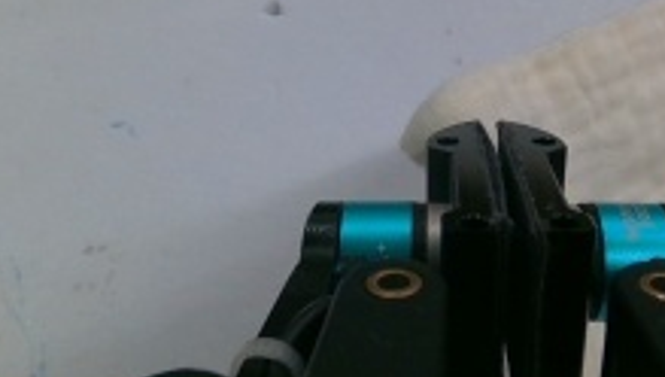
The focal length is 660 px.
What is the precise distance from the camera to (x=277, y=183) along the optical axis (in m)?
0.175

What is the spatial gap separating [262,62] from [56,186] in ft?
0.209

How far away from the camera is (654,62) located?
6.56 inches

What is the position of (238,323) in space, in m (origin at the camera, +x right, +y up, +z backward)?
(-0.021, -0.030, -0.156)

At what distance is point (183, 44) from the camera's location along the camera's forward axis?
198 millimetres

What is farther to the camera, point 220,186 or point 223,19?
point 223,19

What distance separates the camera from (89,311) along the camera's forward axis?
0.157 metres

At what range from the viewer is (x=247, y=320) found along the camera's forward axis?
0.512ft

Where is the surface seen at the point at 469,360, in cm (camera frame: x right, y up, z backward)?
(1.7, -2.1, -8.2)

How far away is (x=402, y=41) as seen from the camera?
0.202 meters

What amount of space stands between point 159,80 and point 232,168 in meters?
0.036

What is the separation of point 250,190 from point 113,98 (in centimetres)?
4.7

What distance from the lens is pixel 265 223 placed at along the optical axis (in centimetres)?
16.9

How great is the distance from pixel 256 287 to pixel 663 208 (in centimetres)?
10.2

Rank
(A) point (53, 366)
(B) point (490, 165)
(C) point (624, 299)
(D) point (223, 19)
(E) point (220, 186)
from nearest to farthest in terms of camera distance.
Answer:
1. (C) point (624, 299)
2. (B) point (490, 165)
3. (A) point (53, 366)
4. (E) point (220, 186)
5. (D) point (223, 19)

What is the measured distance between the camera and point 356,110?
7.40 inches

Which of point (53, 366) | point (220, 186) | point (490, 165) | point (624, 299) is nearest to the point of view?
point (624, 299)

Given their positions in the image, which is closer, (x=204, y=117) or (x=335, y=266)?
(x=335, y=266)

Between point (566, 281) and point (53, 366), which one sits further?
point (53, 366)

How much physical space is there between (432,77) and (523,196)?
116 mm

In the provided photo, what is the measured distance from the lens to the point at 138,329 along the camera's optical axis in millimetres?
155

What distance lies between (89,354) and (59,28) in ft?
0.320

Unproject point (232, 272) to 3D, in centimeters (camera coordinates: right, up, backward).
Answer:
(-2.3, -1.9, -16.2)
